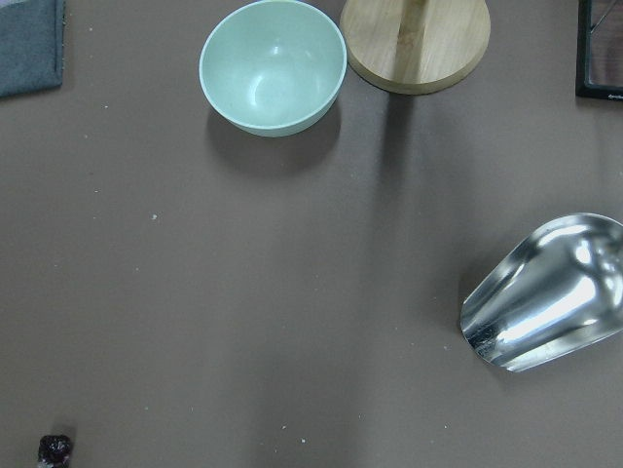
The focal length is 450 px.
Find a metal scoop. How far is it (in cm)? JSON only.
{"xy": [550, 301], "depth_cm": 35.8}
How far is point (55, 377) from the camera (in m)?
0.409
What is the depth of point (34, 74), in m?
0.481
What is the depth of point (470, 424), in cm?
36.6
